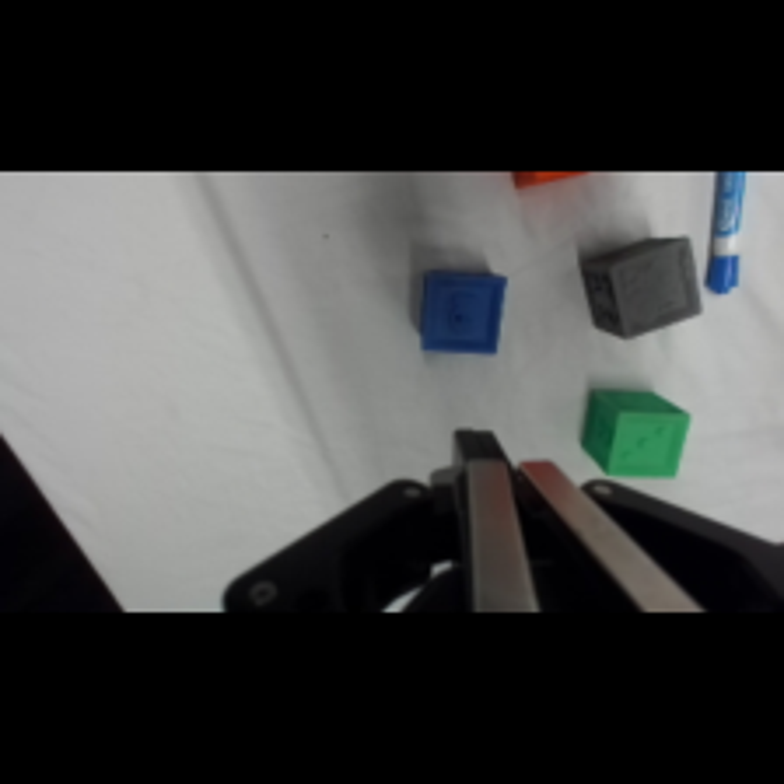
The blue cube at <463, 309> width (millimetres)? Around 57 millimetres, I'd say.
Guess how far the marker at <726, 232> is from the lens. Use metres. 0.319 metres or so.
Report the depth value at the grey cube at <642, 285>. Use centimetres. I'd say 29.6 centimetres.
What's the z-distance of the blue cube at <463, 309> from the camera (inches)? Roughly 11.9 inches.
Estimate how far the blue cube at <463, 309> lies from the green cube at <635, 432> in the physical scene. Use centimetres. Around 16.7 centimetres.
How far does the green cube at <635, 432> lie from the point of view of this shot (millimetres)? It's roughly 330 millimetres from the lens.
